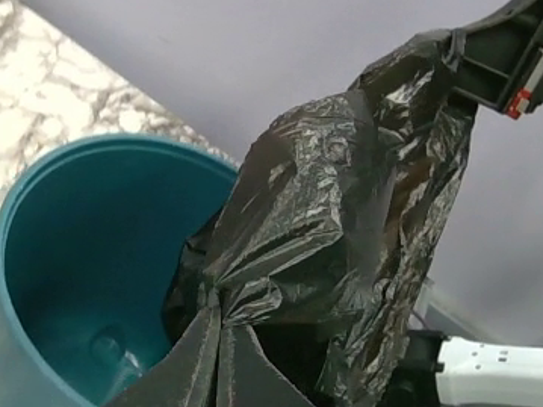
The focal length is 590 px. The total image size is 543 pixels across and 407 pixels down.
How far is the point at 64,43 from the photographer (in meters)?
0.923

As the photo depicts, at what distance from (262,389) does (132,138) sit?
39.0cm

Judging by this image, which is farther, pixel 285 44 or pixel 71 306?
pixel 285 44

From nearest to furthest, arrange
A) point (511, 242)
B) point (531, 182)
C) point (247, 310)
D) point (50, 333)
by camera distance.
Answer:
point (247, 310), point (50, 333), point (531, 182), point (511, 242)

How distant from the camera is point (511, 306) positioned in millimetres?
957

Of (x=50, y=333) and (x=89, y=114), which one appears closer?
(x=50, y=333)

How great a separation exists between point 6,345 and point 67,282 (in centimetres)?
24.2

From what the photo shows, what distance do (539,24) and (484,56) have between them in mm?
39

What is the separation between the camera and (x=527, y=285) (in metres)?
0.927

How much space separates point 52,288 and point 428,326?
603 millimetres

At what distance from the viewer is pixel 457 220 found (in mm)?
913

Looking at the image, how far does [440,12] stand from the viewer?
773 mm

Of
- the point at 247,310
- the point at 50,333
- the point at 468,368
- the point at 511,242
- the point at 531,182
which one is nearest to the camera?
the point at 247,310

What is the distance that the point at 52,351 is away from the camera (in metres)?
0.576

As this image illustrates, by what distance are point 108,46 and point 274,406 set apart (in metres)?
0.963

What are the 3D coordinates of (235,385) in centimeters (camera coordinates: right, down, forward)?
(-0.6, 2.9, 9.2)

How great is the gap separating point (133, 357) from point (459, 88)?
16.09 inches

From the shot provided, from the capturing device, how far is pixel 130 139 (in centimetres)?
45.5

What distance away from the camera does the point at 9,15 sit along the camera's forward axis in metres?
0.900

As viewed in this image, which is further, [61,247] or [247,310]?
[61,247]

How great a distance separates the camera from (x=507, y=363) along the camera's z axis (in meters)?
0.619

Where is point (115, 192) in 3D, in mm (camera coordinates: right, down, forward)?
(-129, -8, 487)

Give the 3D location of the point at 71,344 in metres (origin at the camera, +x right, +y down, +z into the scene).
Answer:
(-0.204, 0.144, 0.590)
